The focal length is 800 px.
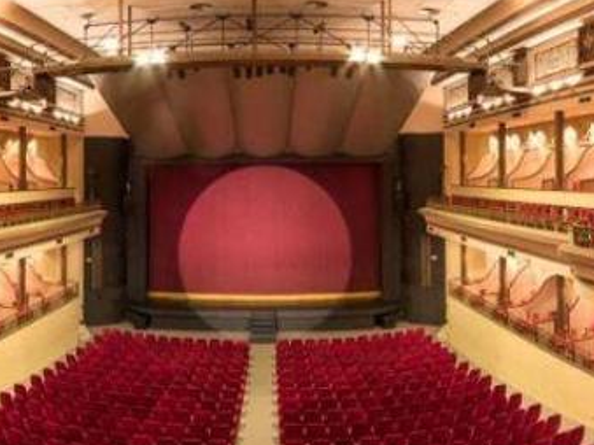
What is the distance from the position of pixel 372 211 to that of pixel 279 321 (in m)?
5.18

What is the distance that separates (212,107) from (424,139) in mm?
8378

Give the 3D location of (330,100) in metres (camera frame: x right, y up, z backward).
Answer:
(0.95, 3.55, -24.04)

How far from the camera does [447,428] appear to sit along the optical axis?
508 inches

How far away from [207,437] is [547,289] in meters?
11.5

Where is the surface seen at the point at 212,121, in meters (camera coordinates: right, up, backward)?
(-2.59, 3.04, -24.61)

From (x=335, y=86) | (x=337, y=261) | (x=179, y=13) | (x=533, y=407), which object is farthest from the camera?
(x=337, y=261)

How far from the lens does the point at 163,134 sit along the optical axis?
1000 inches

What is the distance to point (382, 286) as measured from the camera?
2805 centimetres

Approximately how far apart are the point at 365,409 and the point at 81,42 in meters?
13.1

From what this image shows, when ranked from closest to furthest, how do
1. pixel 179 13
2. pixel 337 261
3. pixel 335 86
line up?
pixel 179 13, pixel 335 86, pixel 337 261

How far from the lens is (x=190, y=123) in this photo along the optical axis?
2466 cm

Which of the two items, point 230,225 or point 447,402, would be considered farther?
point 230,225

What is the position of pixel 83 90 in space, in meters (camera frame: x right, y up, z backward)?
(-7.37, 4.51, -27.57)

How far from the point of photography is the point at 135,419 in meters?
13.3

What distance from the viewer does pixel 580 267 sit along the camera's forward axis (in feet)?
48.1

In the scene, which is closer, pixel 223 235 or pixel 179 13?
pixel 179 13

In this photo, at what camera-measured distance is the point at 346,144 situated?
86.7ft

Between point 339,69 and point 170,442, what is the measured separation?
416 inches

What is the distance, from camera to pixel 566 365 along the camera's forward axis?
17.0 metres

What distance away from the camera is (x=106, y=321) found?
90.9ft

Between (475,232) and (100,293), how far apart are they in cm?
1339

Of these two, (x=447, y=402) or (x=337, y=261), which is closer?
(x=447, y=402)
